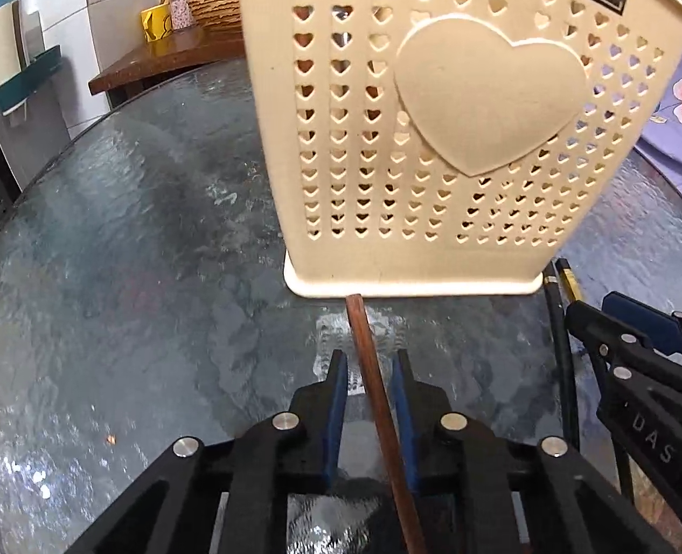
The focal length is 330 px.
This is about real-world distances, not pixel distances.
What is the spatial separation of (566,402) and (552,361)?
2.3cm

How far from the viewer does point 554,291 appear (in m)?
0.150

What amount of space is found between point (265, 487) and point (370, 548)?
0.070m

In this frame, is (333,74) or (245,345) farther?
(245,345)

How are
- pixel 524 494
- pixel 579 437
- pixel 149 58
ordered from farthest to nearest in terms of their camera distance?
pixel 149 58, pixel 579 437, pixel 524 494

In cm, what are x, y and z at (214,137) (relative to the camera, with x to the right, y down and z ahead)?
(-11.0, -11.7, 24.8)

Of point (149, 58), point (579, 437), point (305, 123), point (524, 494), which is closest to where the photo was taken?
point (524, 494)

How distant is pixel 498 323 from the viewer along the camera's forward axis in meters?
0.145

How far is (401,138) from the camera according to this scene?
87 millimetres

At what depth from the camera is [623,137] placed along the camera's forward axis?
0.243ft

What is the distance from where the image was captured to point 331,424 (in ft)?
0.264

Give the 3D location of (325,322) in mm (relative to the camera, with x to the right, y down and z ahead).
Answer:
(-7, 20, 147)

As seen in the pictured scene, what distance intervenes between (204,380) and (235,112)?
25.3 cm

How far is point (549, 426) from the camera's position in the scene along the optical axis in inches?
4.45

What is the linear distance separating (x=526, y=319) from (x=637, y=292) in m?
0.107

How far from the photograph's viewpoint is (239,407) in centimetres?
12.3

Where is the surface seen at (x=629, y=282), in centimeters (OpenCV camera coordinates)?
(19.4, 0.4, 16.0)

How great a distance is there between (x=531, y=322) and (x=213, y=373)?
152 millimetres

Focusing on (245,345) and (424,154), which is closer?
(424,154)

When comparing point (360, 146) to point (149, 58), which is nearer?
point (360, 146)

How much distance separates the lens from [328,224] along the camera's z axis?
0.119 meters

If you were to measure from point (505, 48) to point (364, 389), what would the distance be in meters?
0.127

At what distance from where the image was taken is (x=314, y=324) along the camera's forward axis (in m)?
0.146
